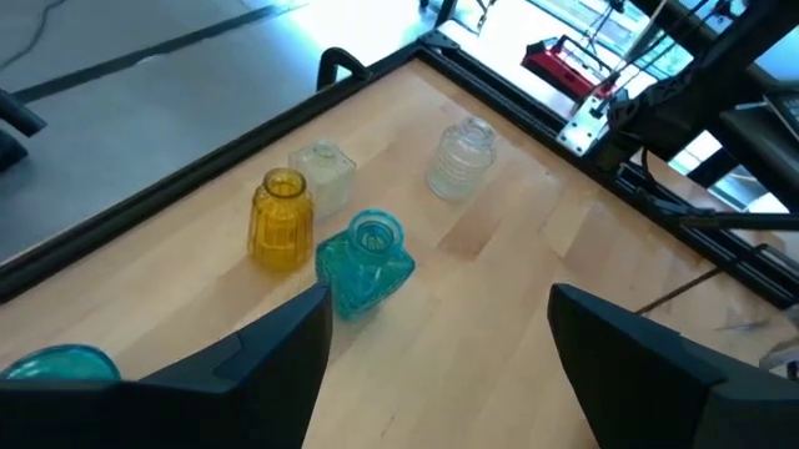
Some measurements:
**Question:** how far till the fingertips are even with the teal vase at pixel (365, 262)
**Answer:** 212 millimetres.

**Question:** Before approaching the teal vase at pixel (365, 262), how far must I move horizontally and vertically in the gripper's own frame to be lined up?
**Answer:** The alignment correction needed for the teal vase at pixel (365, 262) in the gripper frame is 42 millimetres to the left and 87 millimetres down.

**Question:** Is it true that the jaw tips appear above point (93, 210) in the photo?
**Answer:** No.

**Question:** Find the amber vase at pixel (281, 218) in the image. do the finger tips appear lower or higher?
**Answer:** The finger tips are lower in the image.

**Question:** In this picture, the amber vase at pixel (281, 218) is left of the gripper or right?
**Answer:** left

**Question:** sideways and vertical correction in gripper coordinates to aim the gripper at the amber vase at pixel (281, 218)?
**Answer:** Shift 120 millimetres to the left and 60 millimetres down.

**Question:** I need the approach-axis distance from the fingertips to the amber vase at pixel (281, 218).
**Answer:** 247 millimetres ahead.

